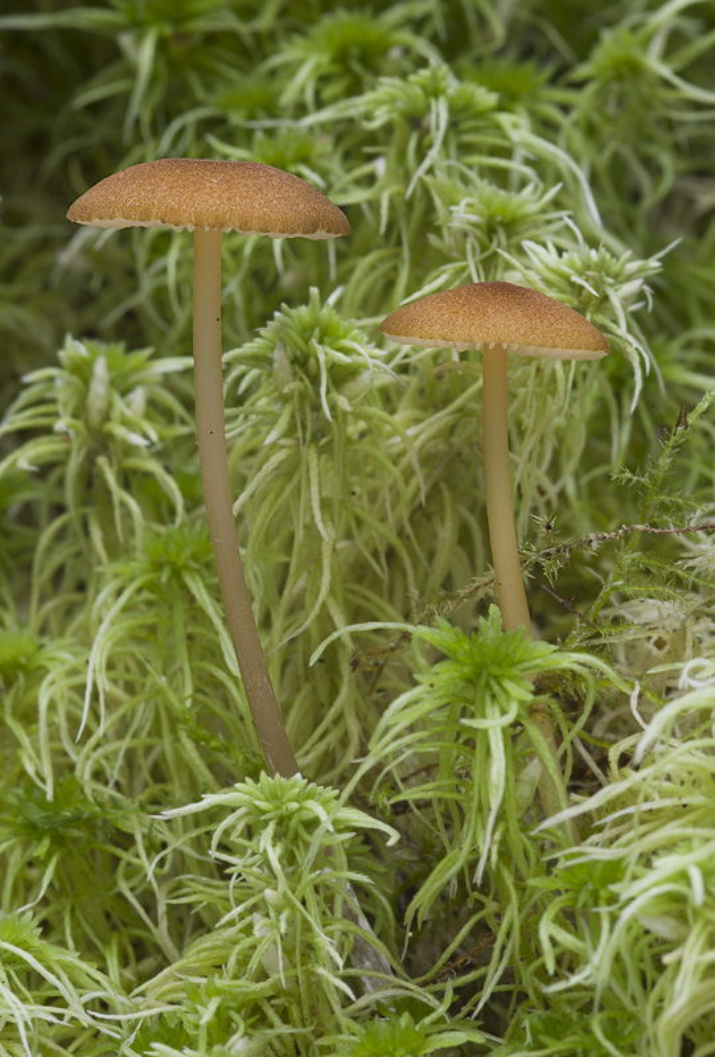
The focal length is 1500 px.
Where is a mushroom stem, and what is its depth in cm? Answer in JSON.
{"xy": [222, 505], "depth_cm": 15.6}
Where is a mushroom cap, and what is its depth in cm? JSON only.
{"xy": [210, 200], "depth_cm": 13.9}
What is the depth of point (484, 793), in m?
0.142
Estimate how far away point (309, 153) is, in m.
0.202
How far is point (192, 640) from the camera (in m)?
0.181
